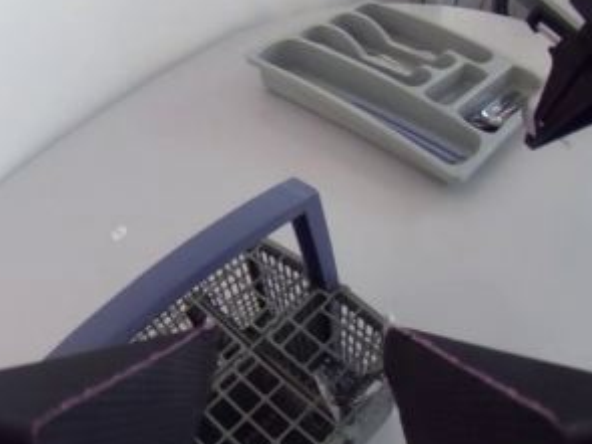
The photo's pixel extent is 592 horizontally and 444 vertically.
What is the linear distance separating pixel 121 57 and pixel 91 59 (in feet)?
0.185

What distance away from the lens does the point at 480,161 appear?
0.477 m

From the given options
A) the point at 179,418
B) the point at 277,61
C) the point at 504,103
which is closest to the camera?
the point at 179,418

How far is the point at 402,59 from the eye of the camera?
67.1 centimetres

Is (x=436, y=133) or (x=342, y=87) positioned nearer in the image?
(x=436, y=133)

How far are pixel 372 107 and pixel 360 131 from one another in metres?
0.072

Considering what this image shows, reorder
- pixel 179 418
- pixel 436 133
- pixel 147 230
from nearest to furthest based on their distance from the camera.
pixel 179 418
pixel 147 230
pixel 436 133

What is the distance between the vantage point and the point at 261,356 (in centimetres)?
25.3

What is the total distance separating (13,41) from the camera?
0.522 m

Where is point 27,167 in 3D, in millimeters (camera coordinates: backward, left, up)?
(-607, 411, 83)

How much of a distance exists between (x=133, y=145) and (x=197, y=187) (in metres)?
0.150

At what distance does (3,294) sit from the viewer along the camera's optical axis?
451 millimetres

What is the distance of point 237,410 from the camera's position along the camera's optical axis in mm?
232

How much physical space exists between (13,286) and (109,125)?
11.76 inches

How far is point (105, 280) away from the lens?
17.84 inches

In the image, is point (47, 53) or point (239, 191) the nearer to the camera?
point (239, 191)

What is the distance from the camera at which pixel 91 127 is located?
652 mm

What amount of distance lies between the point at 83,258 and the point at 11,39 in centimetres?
34.5

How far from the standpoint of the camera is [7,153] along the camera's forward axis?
1.950ft

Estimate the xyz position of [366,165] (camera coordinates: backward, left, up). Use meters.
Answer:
(-0.528, -0.083, 0.066)

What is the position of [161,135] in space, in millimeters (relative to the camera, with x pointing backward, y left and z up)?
(-614, 189, 121)

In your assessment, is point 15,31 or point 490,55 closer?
point 15,31

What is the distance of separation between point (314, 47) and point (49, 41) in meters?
0.398
